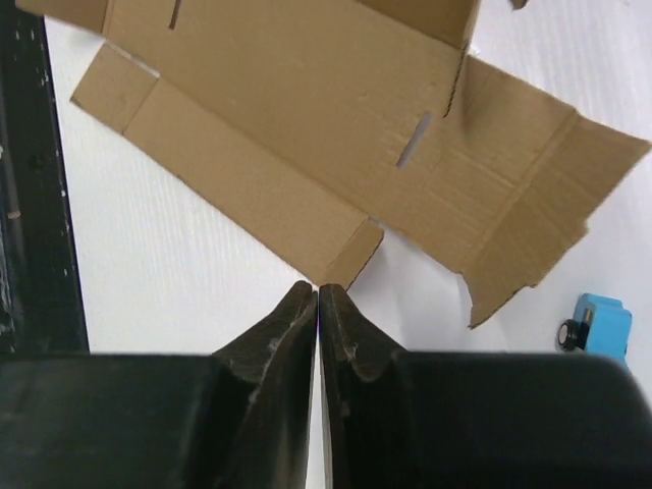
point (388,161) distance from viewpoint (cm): 19.9
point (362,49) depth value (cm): 20.1
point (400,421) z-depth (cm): 3.0
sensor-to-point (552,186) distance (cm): 15.2
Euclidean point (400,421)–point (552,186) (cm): 15.1
